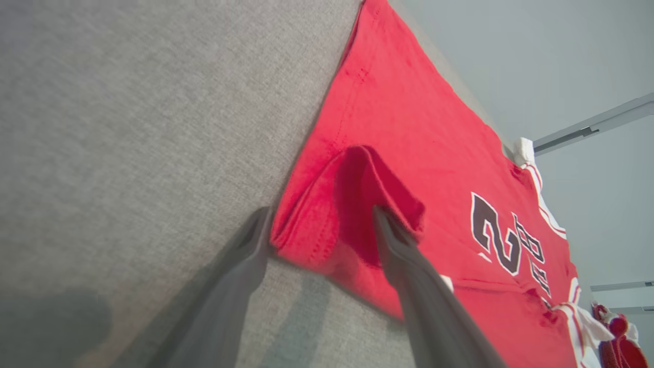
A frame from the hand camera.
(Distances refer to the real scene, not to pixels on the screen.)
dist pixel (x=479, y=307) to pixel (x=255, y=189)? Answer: Best guess: 6 inches.
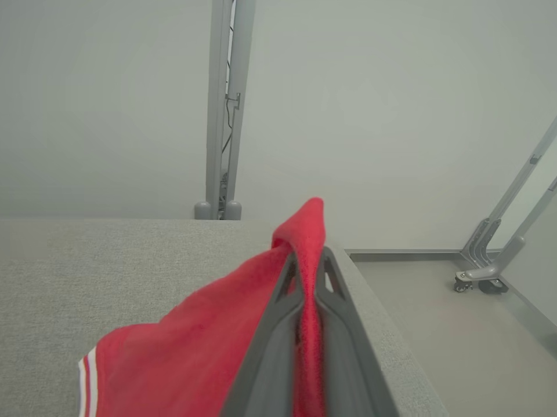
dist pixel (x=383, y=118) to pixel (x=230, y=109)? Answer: Best guess: 14 inches.
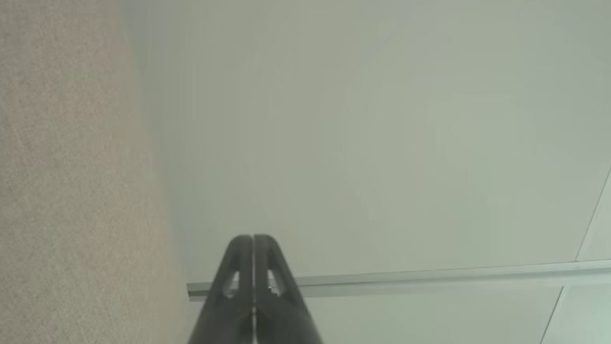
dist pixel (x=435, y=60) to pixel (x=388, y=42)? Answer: Best guess: 3 inches.
